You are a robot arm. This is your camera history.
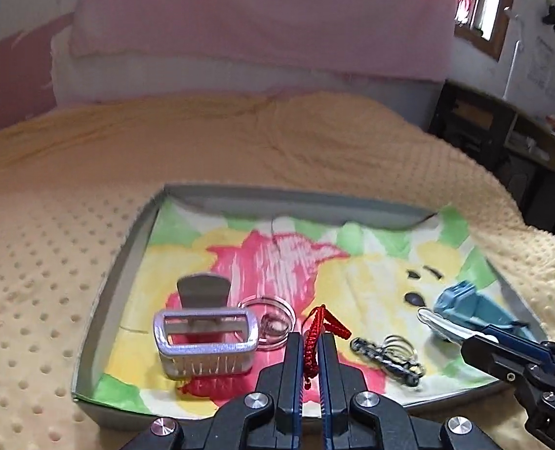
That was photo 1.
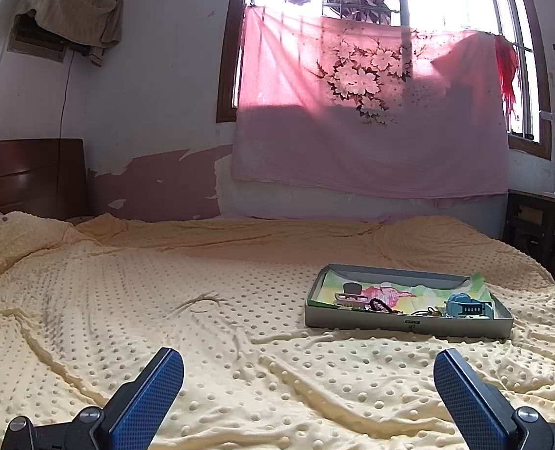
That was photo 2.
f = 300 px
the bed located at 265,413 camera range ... 241 mm
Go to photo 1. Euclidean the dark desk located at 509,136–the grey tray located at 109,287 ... 1136 mm
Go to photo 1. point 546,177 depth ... 1286 mm
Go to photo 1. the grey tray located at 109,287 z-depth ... 181 mm
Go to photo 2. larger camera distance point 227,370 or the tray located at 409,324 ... the tray located at 409,324
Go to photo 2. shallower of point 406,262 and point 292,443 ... point 292,443
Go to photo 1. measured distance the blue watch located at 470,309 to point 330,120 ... 630 mm
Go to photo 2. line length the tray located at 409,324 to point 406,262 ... 565 mm
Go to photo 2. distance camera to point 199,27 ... 1329 mm
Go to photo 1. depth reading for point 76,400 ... 103 mm
